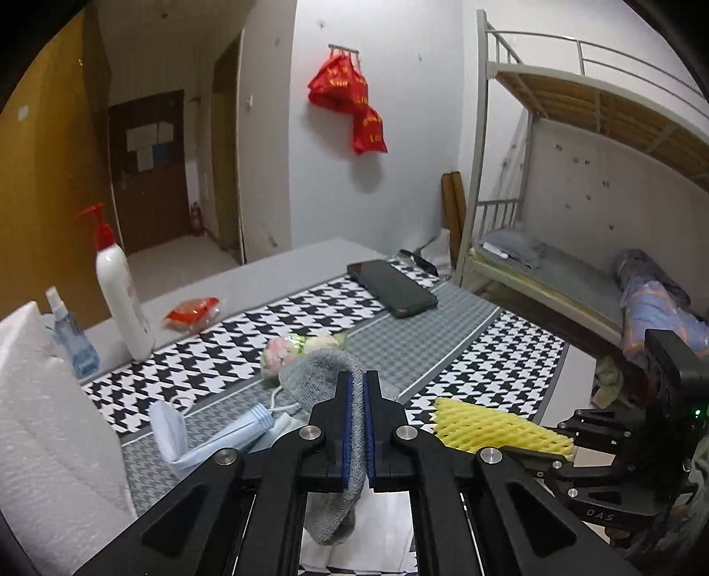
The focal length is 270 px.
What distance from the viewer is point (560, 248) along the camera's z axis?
1.628 metres

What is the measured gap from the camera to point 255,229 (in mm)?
1732

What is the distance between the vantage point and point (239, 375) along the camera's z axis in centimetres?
27.1

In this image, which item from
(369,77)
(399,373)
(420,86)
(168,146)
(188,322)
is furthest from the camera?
(168,146)

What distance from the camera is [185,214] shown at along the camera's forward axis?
2.990 metres

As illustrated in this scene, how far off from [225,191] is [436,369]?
8.880 ft

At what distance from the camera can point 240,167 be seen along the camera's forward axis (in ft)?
5.343

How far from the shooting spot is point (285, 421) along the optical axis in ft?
0.725

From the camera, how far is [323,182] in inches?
52.49

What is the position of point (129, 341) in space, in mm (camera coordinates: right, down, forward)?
(-278, 41, 247)

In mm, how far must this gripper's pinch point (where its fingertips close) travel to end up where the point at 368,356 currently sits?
177

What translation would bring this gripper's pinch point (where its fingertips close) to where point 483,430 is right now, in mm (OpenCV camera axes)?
(92, 54, 38)

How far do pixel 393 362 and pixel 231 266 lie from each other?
7.696ft

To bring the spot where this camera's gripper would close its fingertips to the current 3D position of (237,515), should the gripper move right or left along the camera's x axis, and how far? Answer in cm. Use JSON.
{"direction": "left", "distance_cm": 3.3}

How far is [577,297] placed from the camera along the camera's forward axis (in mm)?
996

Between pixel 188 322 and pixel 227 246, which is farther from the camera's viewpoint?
pixel 227 246

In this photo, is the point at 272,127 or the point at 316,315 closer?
the point at 316,315

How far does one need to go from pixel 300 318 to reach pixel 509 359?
0.916 ft

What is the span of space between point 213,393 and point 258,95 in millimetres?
1685

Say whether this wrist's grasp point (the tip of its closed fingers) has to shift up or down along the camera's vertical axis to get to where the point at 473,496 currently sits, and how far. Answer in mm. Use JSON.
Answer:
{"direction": "down", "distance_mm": 21}

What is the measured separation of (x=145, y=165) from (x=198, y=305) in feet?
11.725

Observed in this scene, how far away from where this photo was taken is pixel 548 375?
10.73 inches

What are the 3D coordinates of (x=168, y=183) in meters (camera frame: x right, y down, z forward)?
(-2.421, -1.614, 2.619)

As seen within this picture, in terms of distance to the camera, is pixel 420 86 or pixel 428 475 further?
pixel 420 86

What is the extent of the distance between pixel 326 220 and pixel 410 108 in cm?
99.7

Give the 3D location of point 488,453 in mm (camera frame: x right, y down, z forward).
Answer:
(40, 44, 67)

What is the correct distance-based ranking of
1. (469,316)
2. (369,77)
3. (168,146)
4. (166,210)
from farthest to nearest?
(166,210), (168,146), (369,77), (469,316)
